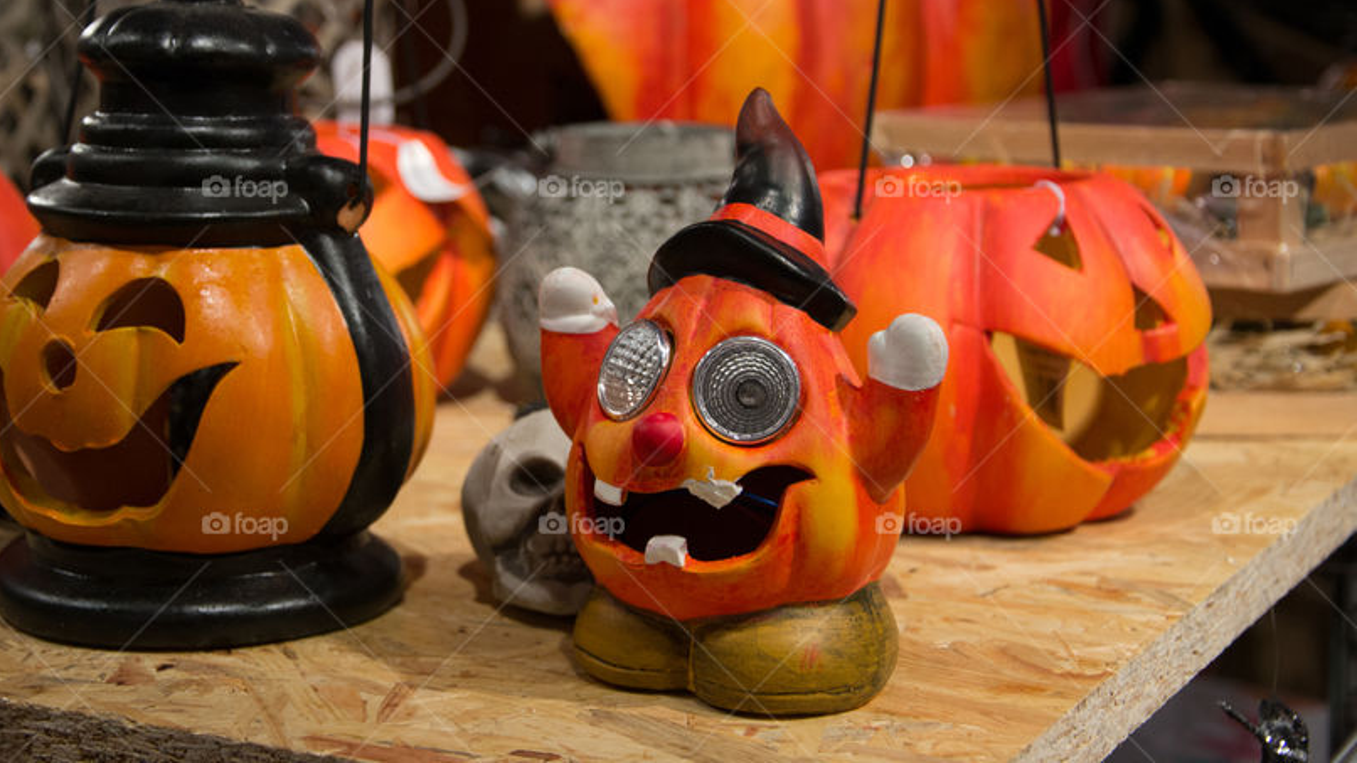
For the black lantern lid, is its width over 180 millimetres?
no

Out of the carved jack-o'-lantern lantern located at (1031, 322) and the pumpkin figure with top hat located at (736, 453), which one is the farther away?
the carved jack-o'-lantern lantern

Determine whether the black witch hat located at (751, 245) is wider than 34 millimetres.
yes

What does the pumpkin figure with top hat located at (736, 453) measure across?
105 millimetres

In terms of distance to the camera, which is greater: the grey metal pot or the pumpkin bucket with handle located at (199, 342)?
the grey metal pot

